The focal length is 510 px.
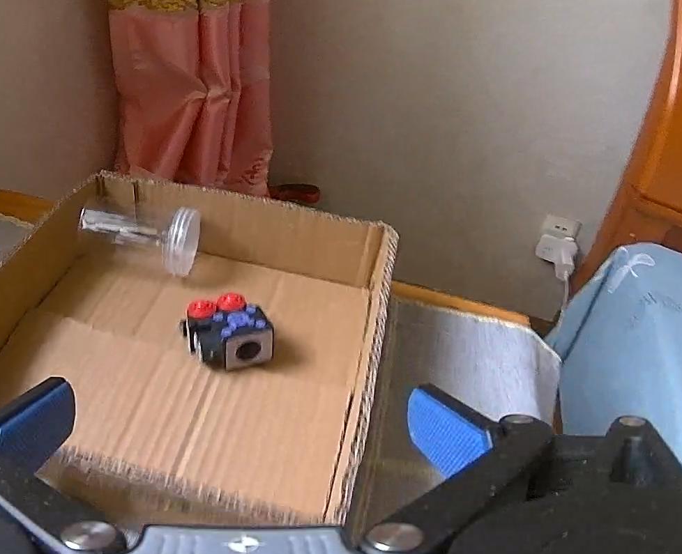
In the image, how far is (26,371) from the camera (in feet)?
0.960

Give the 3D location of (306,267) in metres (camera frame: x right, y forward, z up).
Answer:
(-0.028, 0.424, 0.008)

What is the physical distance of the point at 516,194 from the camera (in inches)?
41.17

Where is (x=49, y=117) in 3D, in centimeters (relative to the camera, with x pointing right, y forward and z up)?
(-39.2, 60.6, 22.2)

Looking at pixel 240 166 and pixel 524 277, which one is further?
pixel 524 277

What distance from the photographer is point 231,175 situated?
86.6cm

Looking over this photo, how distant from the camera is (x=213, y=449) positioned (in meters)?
0.285

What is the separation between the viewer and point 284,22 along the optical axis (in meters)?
0.909

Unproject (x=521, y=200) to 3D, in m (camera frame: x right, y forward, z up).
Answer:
(0.388, 1.051, 0.158)

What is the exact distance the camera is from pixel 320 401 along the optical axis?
327 mm

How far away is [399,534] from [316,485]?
0.236 meters

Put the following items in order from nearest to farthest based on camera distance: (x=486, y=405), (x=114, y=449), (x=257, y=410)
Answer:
(x=114, y=449) < (x=257, y=410) < (x=486, y=405)

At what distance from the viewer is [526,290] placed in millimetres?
1174

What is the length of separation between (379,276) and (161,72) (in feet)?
1.638

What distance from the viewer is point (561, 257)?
1.046m

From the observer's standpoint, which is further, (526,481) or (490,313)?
(490,313)

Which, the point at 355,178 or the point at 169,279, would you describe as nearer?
the point at 169,279

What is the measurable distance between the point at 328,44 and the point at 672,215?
0.712 metres

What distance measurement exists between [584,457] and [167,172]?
0.731 meters

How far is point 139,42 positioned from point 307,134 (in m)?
0.465

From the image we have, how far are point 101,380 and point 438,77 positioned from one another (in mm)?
844

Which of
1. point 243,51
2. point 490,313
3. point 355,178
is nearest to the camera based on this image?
point 490,313

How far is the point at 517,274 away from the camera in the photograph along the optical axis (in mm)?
1158
